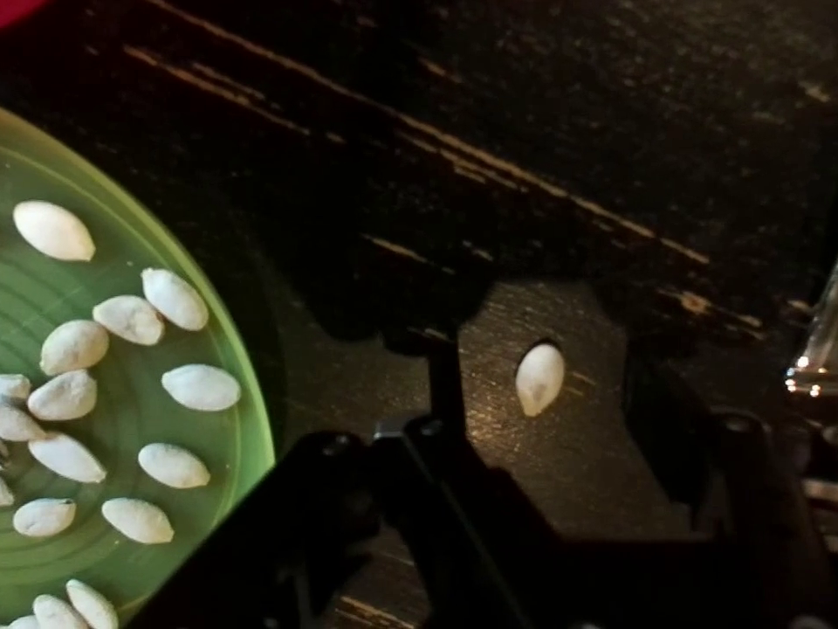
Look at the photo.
Width-wise, the seed comes in at 0.5 inches.
The table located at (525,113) and the plate differ in depth, and the closer of them is the table.
The overall length of the seed works out to 0.9 inches.
